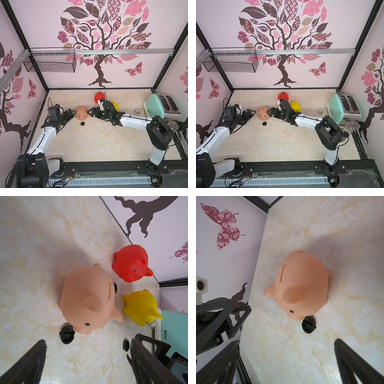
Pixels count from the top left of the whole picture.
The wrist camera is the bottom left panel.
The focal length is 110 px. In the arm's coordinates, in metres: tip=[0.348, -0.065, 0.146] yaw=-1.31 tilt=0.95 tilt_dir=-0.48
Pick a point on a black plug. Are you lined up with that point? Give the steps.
Black plug: at (67, 336)
Where the gripper would land if lowered straight down: (36, 325)
Gap right in the image ~ 0.064 m
Gap up in the image ~ -0.027 m
Image right, in the arm's axes = (cos(yaw), sin(yaw)) = (cos(-1.31), sin(-1.31)) = (0.258, -0.966)
Image up, in the arm's axes = (-sin(yaw), cos(yaw)) = (0.966, 0.258)
Move = gap right * image right + gap up * image up = 0.064 * (0.258, -0.966) + (-0.027) * (0.966, 0.258) = (-0.010, -0.069) m
Target = tip + move = (0.348, -0.065) + (-0.010, -0.069) = (0.338, -0.134) m
Length of the move = sqrt((-0.010)**2 + (-0.069)**2) = 0.070 m
Lined up (within 0.02 m)? 0.070 >= 0.02, so no
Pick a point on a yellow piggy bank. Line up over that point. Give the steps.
Yellow piggy bank: at (141, 307)
Where the gripper would land if lowered straight down: (36, 325)
Gap right in the image ~ 0.309 m
Gap up in the image ~ 0.028 m
Image right, in the arm's axes = (cos(yaw), sin(yaw)) = (cos(-1.31), sin(-1.31)) = (0.258, -0.966)
Image up, in the arm's axes = (-sin(yaw), cos(yaw)) = (0.966, 0.258)
Move = gap right * image right + gap up * image up = 0.309 * (0.258, -0.966) + 0.028 * (0.966, 0.258) = (0.107, -0.291) m
Target = tip + move = (0.348, -0.065) + (0.107, -0.291) = (0.455, -0.356) m
Length of the move = sqrt(0.107**2 + (-0.291)**2) = 0.310 m
Lined up already (within 0.02 m)? 0.310 >= 0.02, so no
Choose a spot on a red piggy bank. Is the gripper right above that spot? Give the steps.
Red piggy bank: at (130, 262)
Where the gripper would land if lowered straight down: (36, 325)
Gap right in the image ~ 0.231 m
Gap up in the image ~ 0.153 m
Image right, in the arm's axes = (cos(yaw), sin(yaw)) = (cos(-1.31), sin(-1.31)) = (0.258, -0.966)
Image up, in the arm's axes = (-sin(yaw), cos(yaw)) = (0.966, 0.258)
Move = gap right * image right + gap up * image up = 0.231 * (0.258, -0.966) + 0.153 * (0.966, 0.258) = (0.207, -0.184) m
Target = tip + move = (0.348, -0.065) + (0.207, -0.184) = (0.555, -0.249) m
Length of the move = sqrt(0.207**2 + (-0.184)**2) = 0.277 m
Lined up (within 0.02 m)? 0.277 >= 0.02, so no
